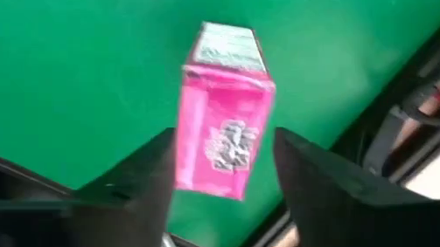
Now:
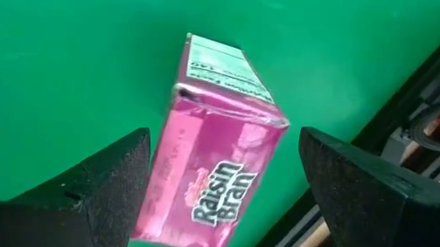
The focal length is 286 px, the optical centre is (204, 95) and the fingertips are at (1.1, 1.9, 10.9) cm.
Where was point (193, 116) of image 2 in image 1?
[201, 90]
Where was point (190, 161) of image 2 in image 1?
[203, 123]
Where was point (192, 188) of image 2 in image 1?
[209, 144]
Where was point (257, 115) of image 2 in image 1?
[251, 84]
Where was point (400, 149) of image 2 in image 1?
[398, 124]
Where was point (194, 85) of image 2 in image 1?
[200, 67]
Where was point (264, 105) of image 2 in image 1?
[257, 75]
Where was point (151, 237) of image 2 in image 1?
[185, 186]
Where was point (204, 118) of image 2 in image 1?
[209, 90]
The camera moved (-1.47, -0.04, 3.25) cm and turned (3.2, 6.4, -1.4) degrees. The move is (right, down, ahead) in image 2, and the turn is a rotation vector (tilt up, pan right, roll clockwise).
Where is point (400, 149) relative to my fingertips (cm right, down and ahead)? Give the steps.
Same point in image 1: (398, 124)
Lens distortion: small
Corrected for the turn = (398, 124) rotated by (-3.2, -6.4, 1.4) degrees = (355, 142)
Parallax in x = 355 − 400 = -45 px
Pixels from centre = 355 − 204 = 151 px
Depth = (focal length × move right − pixels from centre × move ahead) ÷ parallax = (286 × (-1.47) − 151 × 3.25) ÷ (-45) = (-420.42 − 490.75) ÷ (-45) = -911.17 ÷ (-45) = 20.2 cm
Right of the camera ≈ 14.1 cm
Down from the camera ≈ 3.9 cm
Offset = (right, down, depth) − fingertips = (14.1, 3.9, 20.2) − (1.1, 1.9, 10.9) = (13.0, 2.0, 9.3) cm
Would the fingertips close on that exact spot? no
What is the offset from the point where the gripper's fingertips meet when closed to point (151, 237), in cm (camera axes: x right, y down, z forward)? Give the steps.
Same point in image 1: (185, 186)
Lens distortion: small
Corrected for the turn = (185, 186) rotated by (-3.2, -6.4, 1.4) degrees = (149, 204)
Parallax in y = 204 − 237 = -33 px
Pixels from centre = 204 − 95 = 109 px
Depth = (focal length × move down − pixels from centre × move ahead) ÷ parallax = (286 × (-0.04) − 109 × 3.25) ÷ (-33) = (-11.44 − 354.25) ÷ (-33) = -365.69 ÷ (-33) = 11.1 cm
Right of the camera = (x − centre x) × depth ÷ focal length = (151 − 204) × 11.1 ÷ 286 = -2.1 cm
Down from the camera = (y − centre y) × depth ÷ focal length = (237 − 95) × 11.1 ÷ 286 = 5.5 cm
Offset = (right, down, depth) − fingertips = (-2.1, 5.5, 11.1) − (1.1, 1.9, 10.9) = (-3.2, 3.6, 0.2) cm
Would the fingertips close on that exact spot? no
